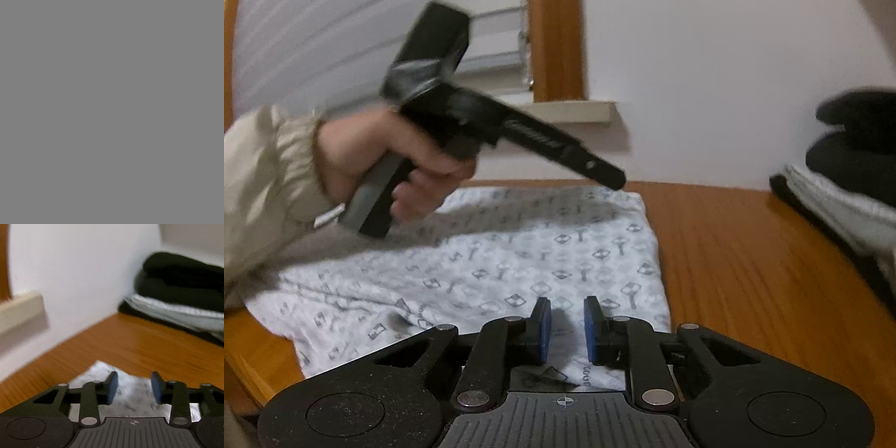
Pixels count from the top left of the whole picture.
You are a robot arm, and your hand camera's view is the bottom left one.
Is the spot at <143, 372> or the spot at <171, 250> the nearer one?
The spot at <143, 372>.

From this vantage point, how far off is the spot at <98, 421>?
6.0 centimeters.

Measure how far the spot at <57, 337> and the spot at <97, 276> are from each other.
15.2 centimeters.

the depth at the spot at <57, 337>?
27.9 centimeters.

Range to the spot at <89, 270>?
29.2 centimeters.

